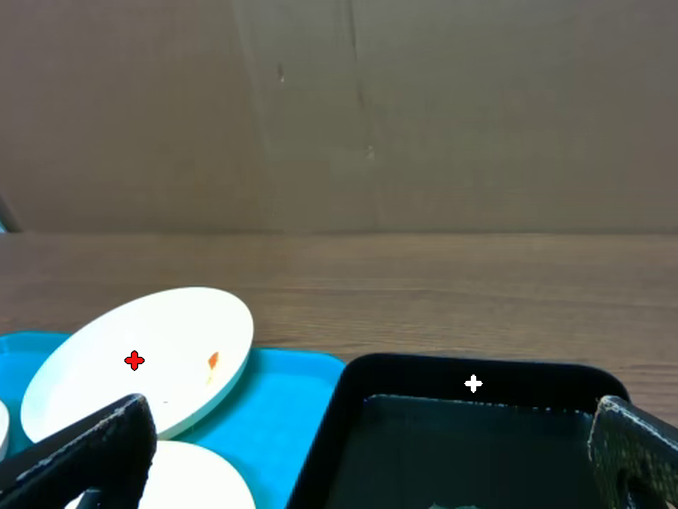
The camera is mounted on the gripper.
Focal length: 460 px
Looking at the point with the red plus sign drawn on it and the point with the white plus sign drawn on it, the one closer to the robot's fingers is the point with the white plus sign drawn on it.
